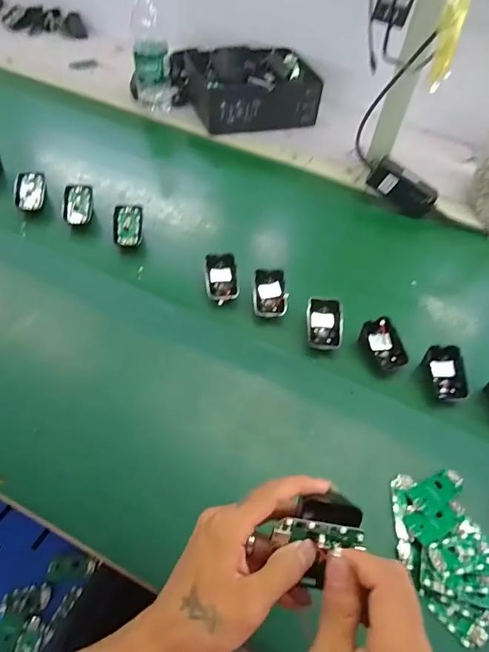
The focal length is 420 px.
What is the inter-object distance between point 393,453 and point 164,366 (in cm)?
29.3

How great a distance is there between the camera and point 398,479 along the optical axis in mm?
457

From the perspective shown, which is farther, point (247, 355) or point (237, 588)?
point (247, 355)

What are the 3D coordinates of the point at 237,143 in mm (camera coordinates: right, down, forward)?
(-14, -363, 833)

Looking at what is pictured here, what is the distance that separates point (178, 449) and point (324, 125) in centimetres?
76.1

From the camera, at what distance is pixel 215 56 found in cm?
84.7

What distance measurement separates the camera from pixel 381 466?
476mm

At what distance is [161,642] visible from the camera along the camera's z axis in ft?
0.813

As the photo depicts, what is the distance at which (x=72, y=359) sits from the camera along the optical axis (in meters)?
0.512

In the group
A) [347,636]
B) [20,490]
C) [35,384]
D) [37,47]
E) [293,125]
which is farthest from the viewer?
[37,47]

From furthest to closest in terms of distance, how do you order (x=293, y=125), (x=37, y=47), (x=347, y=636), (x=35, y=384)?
(x=37, y=47)
(x=293, y=125)
(x=35, y=384)
(x=347, y=636)

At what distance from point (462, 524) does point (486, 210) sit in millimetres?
535

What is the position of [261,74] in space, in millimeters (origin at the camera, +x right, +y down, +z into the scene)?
(34, -514, 857)

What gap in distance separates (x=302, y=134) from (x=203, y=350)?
58.8 cm

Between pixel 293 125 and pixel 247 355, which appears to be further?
pixel 293 125

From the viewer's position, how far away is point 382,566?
0.833ft

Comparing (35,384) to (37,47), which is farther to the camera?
(37,47)

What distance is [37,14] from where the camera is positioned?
1.124m

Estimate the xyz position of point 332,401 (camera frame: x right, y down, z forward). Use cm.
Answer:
(10.7, 9.3, 51.2)

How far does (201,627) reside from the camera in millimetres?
250

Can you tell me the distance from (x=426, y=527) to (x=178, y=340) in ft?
1.151

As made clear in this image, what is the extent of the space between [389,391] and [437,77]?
35.3cm

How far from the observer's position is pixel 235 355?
55.0 centimetres
